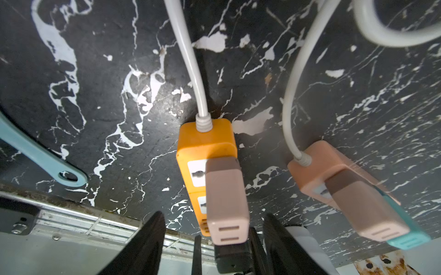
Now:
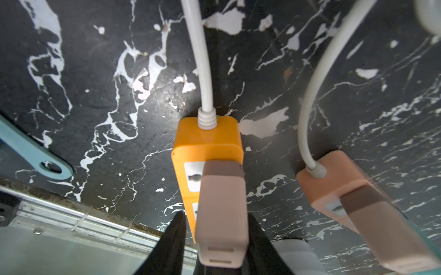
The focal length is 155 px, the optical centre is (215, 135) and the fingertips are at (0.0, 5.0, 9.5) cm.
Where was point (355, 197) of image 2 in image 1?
[336, 179]
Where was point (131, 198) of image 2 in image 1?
[140, 199]
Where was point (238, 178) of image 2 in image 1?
[235, 170]
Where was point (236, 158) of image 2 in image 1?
[231, 154]
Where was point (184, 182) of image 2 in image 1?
[189, 179]
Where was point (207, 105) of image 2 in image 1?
[203, 111]
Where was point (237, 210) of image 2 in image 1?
[238, 196]
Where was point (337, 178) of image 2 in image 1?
[320, 165]
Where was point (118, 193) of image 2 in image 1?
[128, 195]
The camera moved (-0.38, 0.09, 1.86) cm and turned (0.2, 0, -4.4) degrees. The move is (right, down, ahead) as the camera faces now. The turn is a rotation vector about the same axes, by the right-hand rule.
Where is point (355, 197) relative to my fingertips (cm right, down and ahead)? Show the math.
Same point in image 1: (336, 179)
Lens distortion: small
With the camera's turn undone = (336, 179) rotated by (-0.2, 0, 4.4) degrees = (332, 189)
Parallax in x = 332 - 355 = -23 px
Pixels from centre = 332 - 215 = 117 px
Depth = (focal length * move right - pixels from centre * move ahead) / parallax = (155 * (-0.38) - 117 * 1.86) / (-23) = (-58.9 - 217.62) / (-23) = -276.52 / (-23) = 12.0 cm
Right of the camera ≈ 10.9 cm
Down from the camera ≈ 4.5 cm
Offset = (right, down, depth) - fingertips = (10.9, 4.5, 12.0) - (0.0, 5.0, 9.5) = (10.9, -0.5, 2.5) cm
If I closed now, would that point be between the fingertips? no
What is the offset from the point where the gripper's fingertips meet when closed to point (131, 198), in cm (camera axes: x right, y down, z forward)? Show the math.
Same point in image 1: (140, 199)
Lens distortion: small
With the camera's turn undone = (140, 199) rotated by (-0.2, 0, 4.4) degrees = (135, 194)
Parallax in x = 135 - 131 = 4 px, too small to triangulate
Depth ≈ 18.7 cm
Right of the camera ≈ -10.2 cm
Down from the camera ≈ 7.3 cm
Offset = (right, down, depth) - fingertips = (-10.2, 7.3, 18.7) - (0.0, 5.0, 9.5) = (-10.2, 2.3, 9.2) cm
If I closed now, would that point be between the fingertips? no
